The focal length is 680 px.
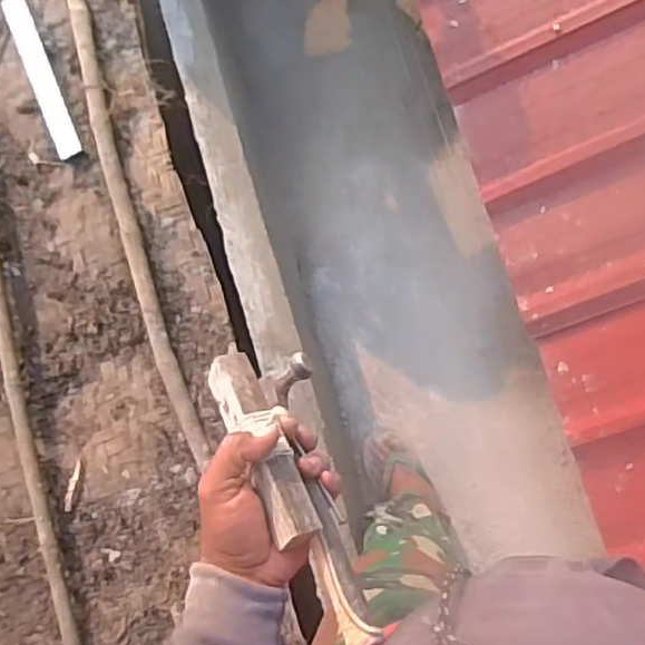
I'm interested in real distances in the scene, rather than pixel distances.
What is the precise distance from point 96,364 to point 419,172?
3.890 ft

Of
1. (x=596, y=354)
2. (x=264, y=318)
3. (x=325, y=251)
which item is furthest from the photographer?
(x=325, y=251)

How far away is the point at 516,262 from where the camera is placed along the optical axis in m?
1.310

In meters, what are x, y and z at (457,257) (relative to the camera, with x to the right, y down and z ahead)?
(0.326, -0.152, 1.641)

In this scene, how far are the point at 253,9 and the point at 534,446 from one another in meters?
1.248

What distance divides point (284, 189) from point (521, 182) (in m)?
0.588

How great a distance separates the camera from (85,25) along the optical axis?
8.164 ft

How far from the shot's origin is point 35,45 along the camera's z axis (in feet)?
8.190

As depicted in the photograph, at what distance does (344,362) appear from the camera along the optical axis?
1575mm

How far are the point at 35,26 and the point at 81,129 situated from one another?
0.388 m

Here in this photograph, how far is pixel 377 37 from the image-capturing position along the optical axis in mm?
1778

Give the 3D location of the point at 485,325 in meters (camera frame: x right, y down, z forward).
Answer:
(0.388, 0.008, 1.601)

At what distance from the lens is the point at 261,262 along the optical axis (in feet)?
4.581

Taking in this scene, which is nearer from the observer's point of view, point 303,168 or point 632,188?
point 632,188

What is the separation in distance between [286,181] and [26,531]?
134.6 centimetres

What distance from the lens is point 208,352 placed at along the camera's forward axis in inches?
84.34

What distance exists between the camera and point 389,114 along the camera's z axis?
5.650ft

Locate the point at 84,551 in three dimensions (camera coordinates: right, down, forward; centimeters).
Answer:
(-69.5, 68.2, 205.8)

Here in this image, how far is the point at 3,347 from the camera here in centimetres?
224.3

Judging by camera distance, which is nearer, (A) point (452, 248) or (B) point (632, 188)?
(B) point (632, 188)

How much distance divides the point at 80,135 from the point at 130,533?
1264 mm

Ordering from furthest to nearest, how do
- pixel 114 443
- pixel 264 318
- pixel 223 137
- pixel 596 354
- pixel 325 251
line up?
pixel 114 443, pixel 325 251, pixel 223 137, pixel 264 318, pixel 596 354

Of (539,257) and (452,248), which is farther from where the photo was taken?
(452,248)
